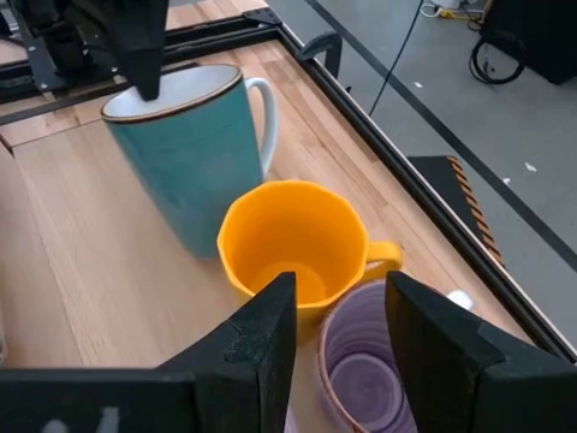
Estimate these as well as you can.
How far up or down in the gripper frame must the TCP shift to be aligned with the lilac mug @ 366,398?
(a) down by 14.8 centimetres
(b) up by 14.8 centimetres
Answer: a
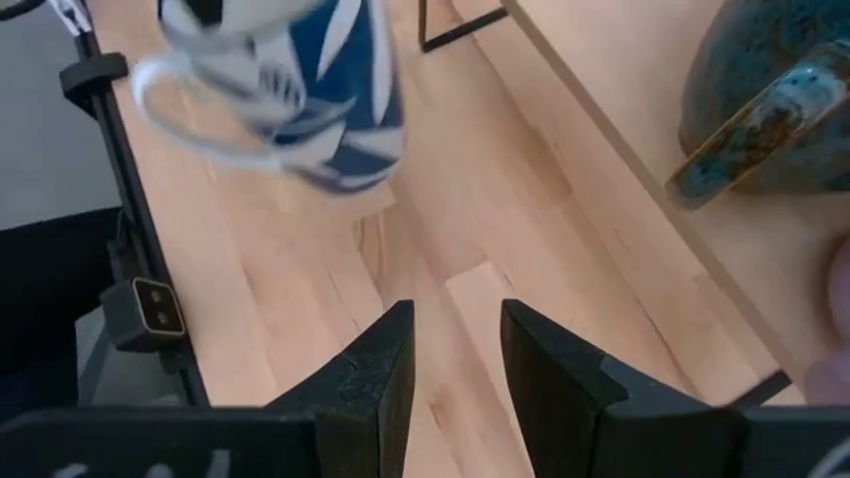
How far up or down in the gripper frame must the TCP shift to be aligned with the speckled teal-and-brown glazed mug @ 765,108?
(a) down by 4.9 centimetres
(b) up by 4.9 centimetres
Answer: b
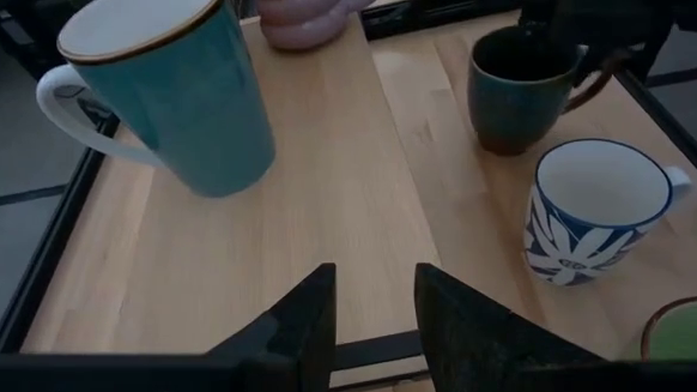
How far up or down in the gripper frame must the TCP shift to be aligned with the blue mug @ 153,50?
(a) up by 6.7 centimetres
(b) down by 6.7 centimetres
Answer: a
